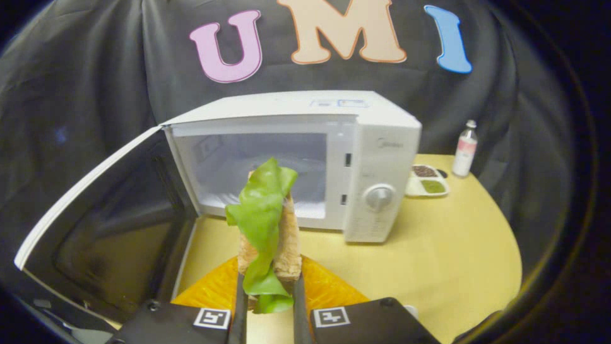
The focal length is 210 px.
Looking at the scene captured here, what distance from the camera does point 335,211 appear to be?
0.364 meters

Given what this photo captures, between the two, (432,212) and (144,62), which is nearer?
(432,212)

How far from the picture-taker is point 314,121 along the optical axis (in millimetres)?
263

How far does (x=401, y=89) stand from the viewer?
1.872ft

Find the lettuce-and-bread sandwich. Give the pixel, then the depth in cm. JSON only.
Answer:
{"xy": [267, 230], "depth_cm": 10.5}

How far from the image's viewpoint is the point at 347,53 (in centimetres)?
53.1

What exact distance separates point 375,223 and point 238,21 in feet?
2.496

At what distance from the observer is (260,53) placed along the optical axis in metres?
0.551

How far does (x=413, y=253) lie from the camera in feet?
1.102

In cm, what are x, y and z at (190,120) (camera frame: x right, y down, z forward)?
(-18.8, -10.0, 28.9)

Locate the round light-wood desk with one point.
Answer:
(450, 255)

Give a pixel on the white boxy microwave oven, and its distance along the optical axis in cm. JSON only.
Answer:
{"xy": [368, 148], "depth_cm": 25.4}

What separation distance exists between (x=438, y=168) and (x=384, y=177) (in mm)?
488

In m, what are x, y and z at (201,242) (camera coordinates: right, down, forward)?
(-0.213, 0.170, 0.361)

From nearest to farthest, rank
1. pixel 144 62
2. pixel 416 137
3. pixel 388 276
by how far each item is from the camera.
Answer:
pixel 416 137, pixel 388 276, pixel 144 62

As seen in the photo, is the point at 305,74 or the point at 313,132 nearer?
the point at 313,132

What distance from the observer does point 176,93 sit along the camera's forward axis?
605 millimetres

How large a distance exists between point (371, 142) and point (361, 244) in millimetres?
238

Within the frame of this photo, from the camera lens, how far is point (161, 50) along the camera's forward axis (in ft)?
1.571

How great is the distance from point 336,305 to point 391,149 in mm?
219
